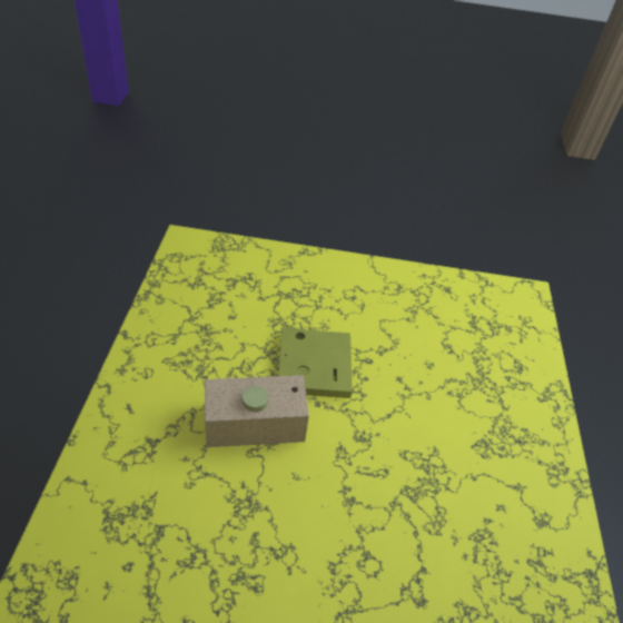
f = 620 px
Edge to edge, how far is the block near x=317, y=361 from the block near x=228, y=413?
About 1.5 cm
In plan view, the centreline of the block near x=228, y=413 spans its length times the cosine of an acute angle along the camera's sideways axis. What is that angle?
About 7°
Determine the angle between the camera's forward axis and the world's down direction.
About 44°
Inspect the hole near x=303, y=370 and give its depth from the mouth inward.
About 0.5 cm
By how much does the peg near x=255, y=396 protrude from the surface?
About 1.4 cm
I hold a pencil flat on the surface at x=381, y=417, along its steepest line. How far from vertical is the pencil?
About 90°
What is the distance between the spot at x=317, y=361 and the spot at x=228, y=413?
About 22.2 cm
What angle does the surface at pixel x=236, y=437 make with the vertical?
About 0°
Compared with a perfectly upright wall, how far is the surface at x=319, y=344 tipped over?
About 90°
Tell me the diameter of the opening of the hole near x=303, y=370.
About 2.3 cm
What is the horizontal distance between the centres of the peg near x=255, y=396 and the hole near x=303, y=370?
About 13.7 cm
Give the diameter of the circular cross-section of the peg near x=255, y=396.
About 4.0 cm
